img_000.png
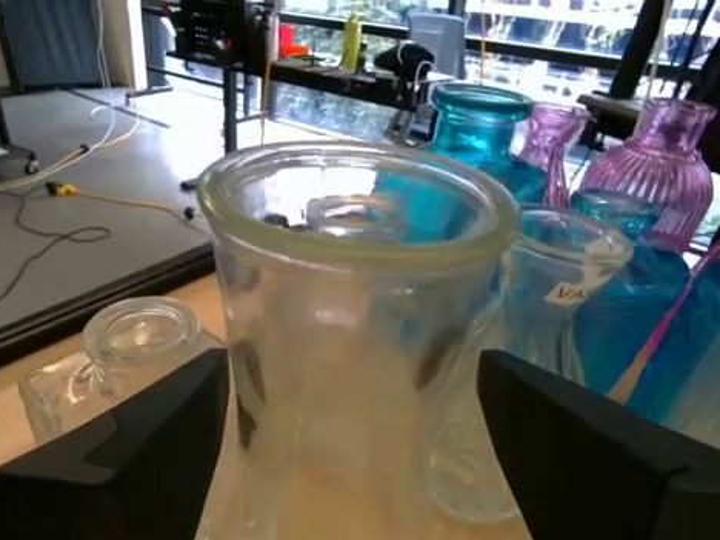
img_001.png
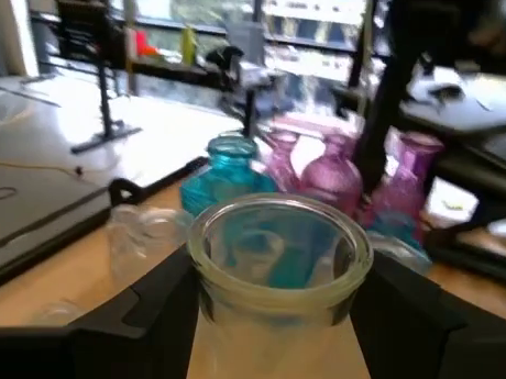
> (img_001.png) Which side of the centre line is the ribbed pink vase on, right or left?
right
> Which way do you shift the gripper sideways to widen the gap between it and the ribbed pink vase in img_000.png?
left
